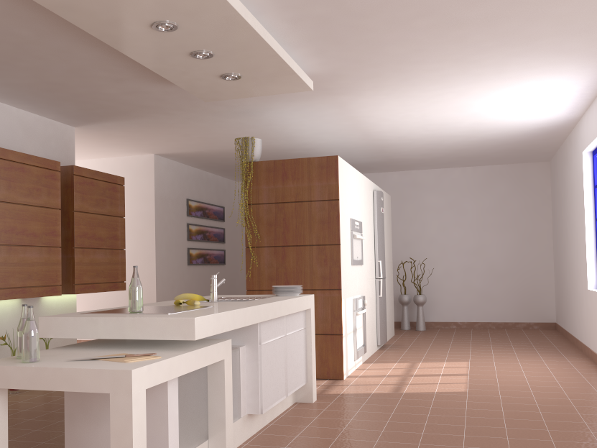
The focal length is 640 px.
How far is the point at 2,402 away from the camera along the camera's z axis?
8.33 feet

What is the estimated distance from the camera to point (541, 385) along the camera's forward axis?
5.27 meters

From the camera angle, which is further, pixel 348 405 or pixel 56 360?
pixel 348 405

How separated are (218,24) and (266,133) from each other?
140 inches

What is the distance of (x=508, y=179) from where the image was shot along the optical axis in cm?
987

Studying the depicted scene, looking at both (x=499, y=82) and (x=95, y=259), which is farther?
(x=95, y=259)

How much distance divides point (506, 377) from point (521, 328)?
14.2 ft

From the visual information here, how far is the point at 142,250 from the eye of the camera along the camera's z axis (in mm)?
8131

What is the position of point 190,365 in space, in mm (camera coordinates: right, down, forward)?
(-479, 629, 2796)

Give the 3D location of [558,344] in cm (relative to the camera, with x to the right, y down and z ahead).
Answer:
(314, 146, 779)

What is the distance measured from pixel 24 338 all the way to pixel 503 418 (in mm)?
3031

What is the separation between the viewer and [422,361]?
6641 millimetres

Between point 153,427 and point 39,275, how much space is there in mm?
3002

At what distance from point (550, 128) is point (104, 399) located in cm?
608

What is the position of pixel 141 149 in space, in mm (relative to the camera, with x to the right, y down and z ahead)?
(-1954, -918, 7865)

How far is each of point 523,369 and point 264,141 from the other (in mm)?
3755

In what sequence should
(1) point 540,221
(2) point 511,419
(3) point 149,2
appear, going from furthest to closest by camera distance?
(1) point 540,221 → (2) point 511,419 → (3) point 149,2

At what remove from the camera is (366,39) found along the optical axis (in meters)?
4.26

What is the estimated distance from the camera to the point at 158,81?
16.5 feet

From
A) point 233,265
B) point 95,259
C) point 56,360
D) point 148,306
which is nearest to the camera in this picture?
point 56,360

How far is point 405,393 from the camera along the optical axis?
4989 mm

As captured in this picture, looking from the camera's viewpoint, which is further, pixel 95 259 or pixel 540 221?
pixel 540 221

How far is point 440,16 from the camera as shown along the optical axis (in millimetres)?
3910
